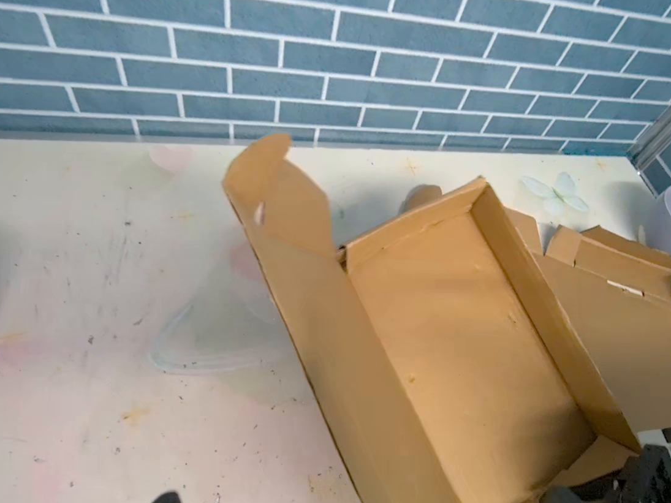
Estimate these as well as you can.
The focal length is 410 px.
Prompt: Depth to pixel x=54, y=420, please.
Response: roughly 14.6 in

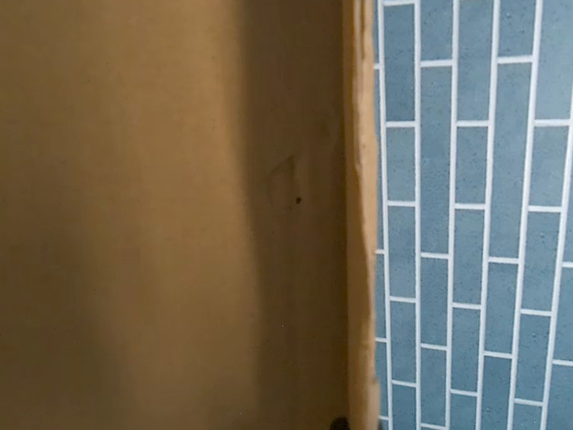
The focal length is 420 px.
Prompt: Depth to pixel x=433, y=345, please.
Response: roughly 21.8 in

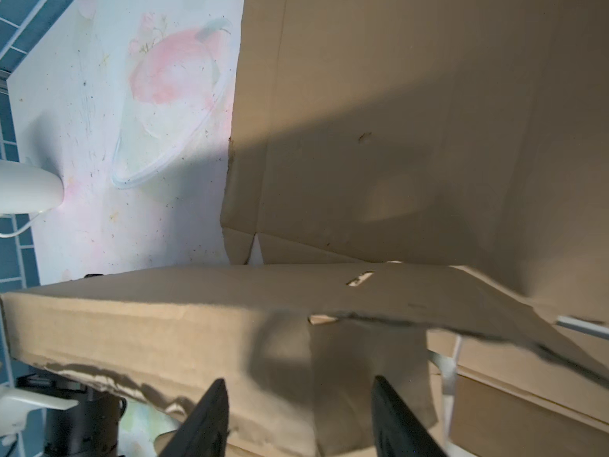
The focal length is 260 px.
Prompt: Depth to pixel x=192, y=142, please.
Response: roughly 13.0 in

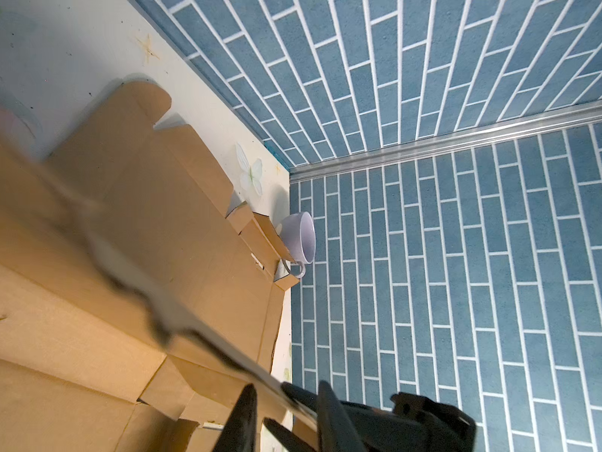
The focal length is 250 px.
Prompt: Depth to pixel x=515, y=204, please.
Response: roughly 24.1 in

